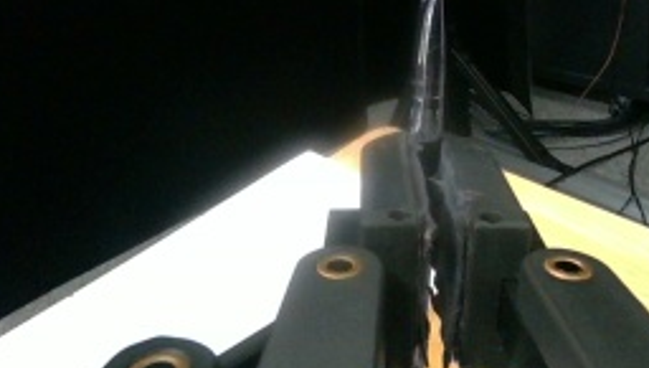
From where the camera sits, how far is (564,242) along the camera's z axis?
15.81 inches

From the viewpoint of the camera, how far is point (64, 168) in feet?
2.204

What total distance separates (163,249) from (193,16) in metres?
0.362

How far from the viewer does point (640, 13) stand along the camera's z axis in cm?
132.0

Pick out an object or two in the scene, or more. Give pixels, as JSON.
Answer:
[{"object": "brush", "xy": [429, 44]}]

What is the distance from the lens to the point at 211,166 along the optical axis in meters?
0.800

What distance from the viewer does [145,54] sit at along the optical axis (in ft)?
2.290

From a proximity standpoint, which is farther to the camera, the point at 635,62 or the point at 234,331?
the point at 635,62

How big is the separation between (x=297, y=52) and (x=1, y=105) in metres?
0.404

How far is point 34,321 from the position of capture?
45.9cm

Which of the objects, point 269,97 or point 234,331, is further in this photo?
point 269,97

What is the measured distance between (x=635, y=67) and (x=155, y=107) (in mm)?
1268

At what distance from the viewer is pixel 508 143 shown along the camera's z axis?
156.7 centimetres

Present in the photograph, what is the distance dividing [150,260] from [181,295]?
6.5 cm

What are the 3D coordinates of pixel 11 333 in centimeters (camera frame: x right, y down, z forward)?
(-24.2, 11.6, 45.3)

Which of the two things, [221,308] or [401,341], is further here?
[221,308]

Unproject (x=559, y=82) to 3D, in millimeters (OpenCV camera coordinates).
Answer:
(725, -313, 1638)

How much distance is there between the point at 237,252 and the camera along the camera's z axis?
463 mm
